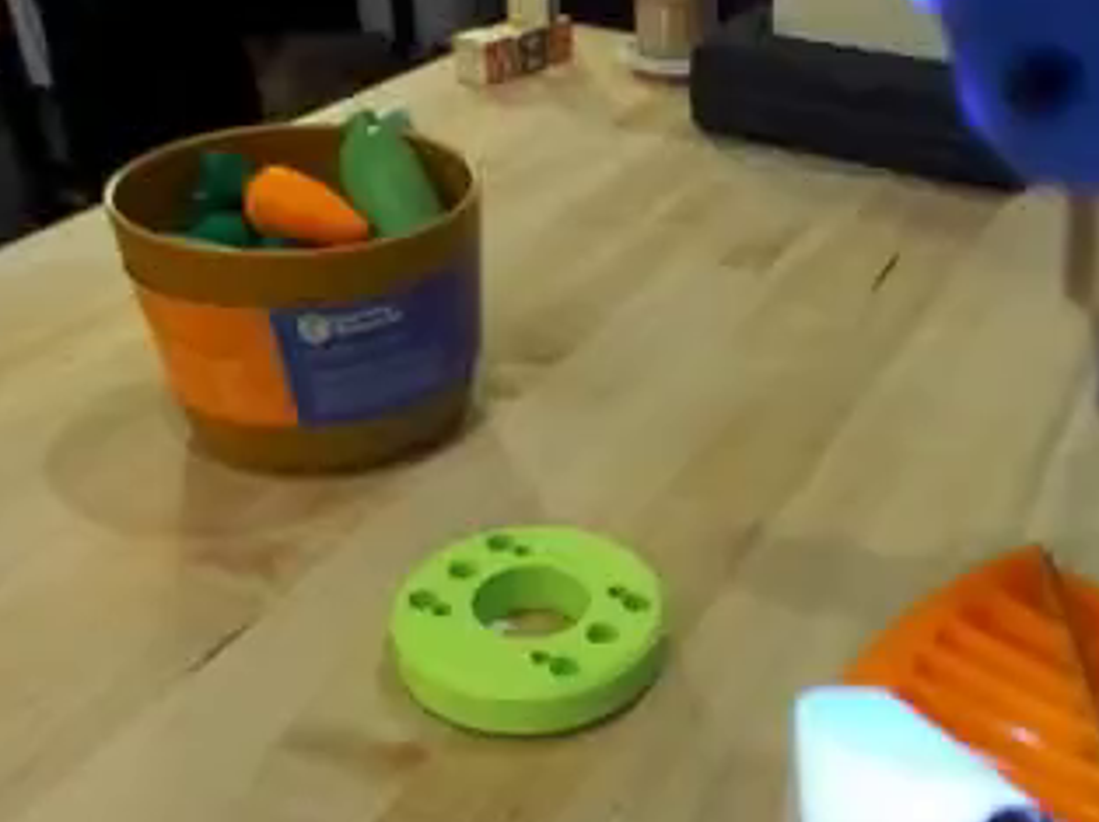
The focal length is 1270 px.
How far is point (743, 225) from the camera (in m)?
0.736
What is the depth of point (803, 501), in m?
0.508
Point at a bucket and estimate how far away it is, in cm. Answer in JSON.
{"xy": [313, 337], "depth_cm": 46.2}
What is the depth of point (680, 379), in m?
0.583
